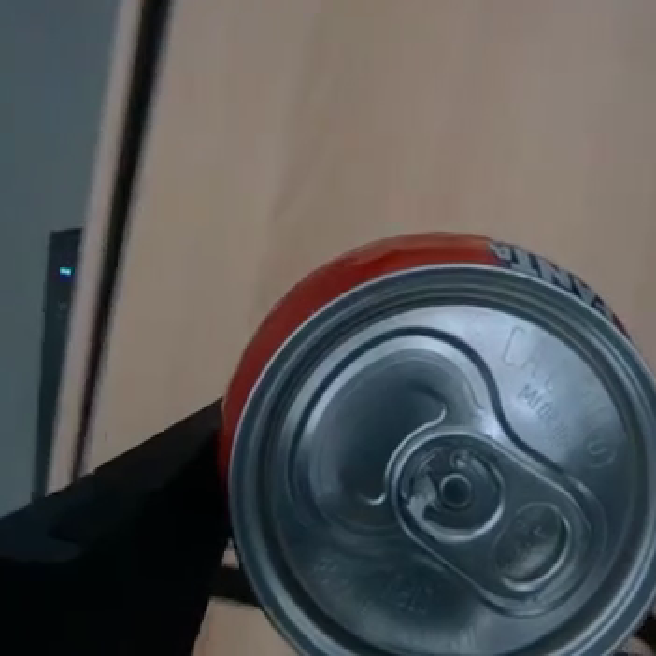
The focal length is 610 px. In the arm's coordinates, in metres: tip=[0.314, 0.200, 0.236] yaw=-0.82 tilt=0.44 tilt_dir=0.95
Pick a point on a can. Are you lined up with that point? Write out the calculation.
Can: at (451, 456)
Where the gripper would land: (434, 431)
Gap right in the picture ≈ 0.003 m
Gap up in the picture ≈ 0.000 m
Picture right, in the arm's axes = (cos(yaw), sin(yaw)) = (cos(-0.82), sin(-0.82)) = (0.682, -0.731)
Picture up, in the arm's axes = (-sin(yaw), cos(yaw)) = (0.731, 0.682)
Move = gap right · picture right + gap up · picture up = 0.003 · (0.682, -0.731) + 0.000 · (0.731, 0.682) = (0.002, -0.002) m
New position = tip + move = (0.314, 0.200) + (0.002, -0.002) = (0.316, 0.198) m
Length of the move = √(0.002² + (-0.002)²) = 0.003 m
Lined up (within 0.02 m)? 0.003 < 0.02, so yes
